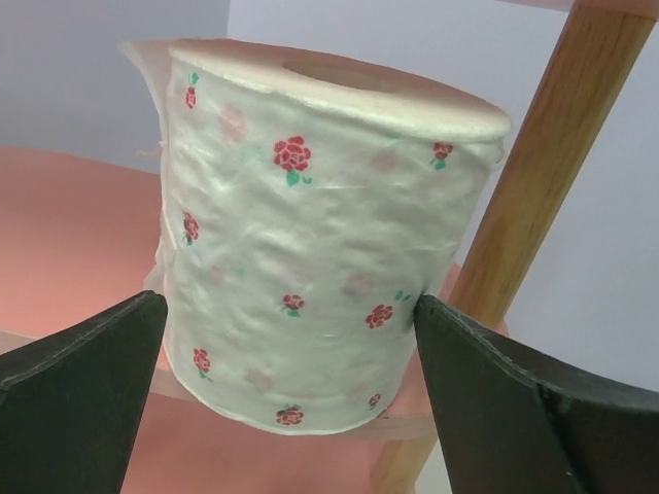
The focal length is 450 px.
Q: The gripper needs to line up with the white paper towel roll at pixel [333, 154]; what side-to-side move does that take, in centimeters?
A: Right 1.2 cm.
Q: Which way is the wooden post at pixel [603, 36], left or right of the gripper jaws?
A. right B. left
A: A.
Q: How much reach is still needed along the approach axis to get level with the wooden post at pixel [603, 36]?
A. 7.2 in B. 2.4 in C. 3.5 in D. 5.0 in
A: C.
